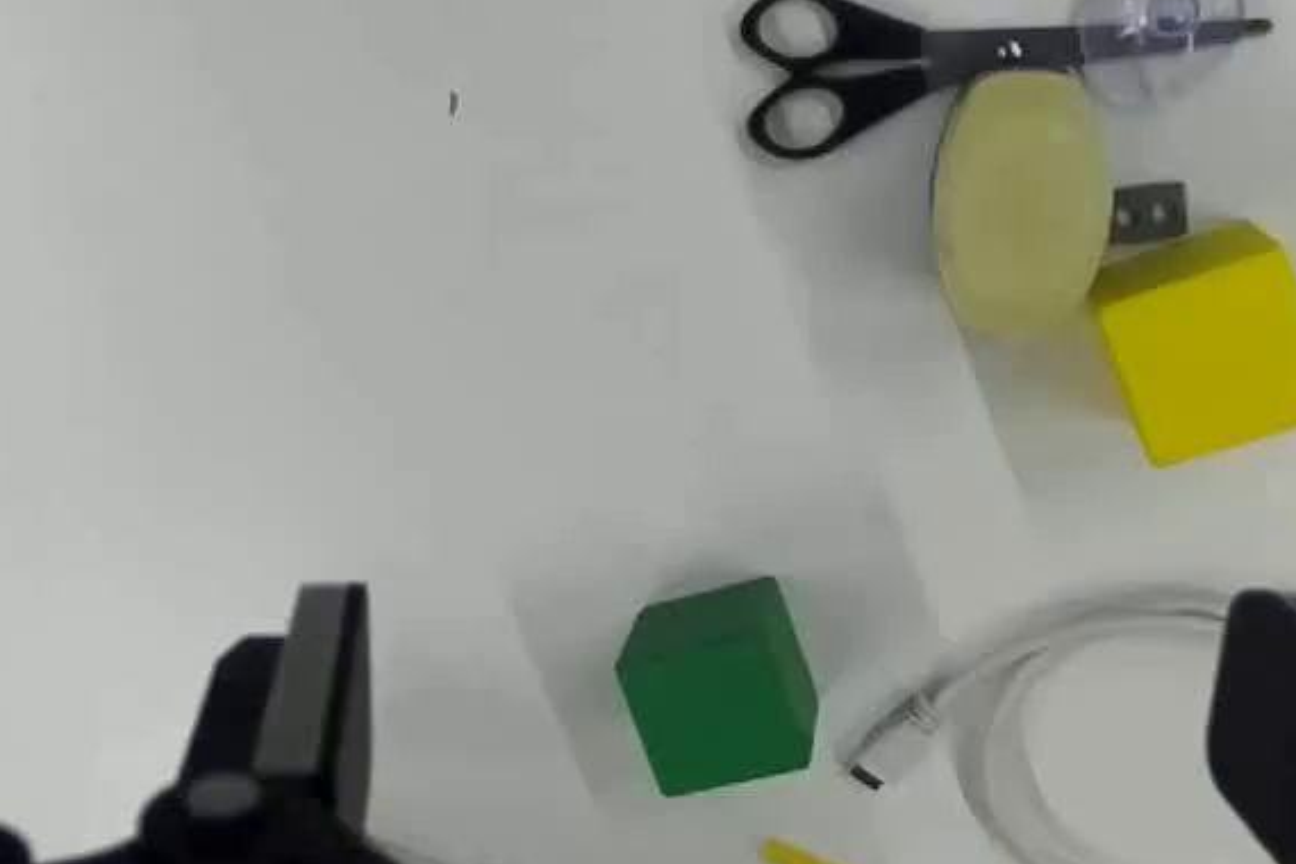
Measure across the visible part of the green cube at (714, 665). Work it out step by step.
Physical size ≈ 6.4 cm
Edge pixels: (698, 592), (742, 785)
Size in the image = √((742 − 698)² + (785 − 592)²) = 198 px
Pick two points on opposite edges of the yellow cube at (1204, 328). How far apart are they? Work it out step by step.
Physical size ≈ 5.8 cm
Edge pixels: (1177, 244), (1243, 445)
Size in the image = √((1243 − 1177)² + (445 − 244)²) = 212 px
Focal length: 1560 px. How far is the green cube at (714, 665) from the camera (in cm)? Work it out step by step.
Distance from the camera = focal length × physical size / size in the image = 1560 × 6.4 / 198 = 50.4 cm
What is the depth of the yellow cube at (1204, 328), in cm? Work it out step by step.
Distance from the camera = focal length × physical size / size in the image = 1560 × 5.8 / 212 = 42.7 cm
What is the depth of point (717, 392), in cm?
51.1
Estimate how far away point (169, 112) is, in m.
0.533
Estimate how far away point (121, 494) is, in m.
0.582
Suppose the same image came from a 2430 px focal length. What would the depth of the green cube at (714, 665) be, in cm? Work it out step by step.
Distance from the camera = focal length × physical size / size in the image = 2430 × 6.4 / 198 = 78.5 cm
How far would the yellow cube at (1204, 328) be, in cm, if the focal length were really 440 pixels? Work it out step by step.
Distance from the camera = focal length × physical size / size in the image = 440 × 5.8 / 212 = 12.0 cm
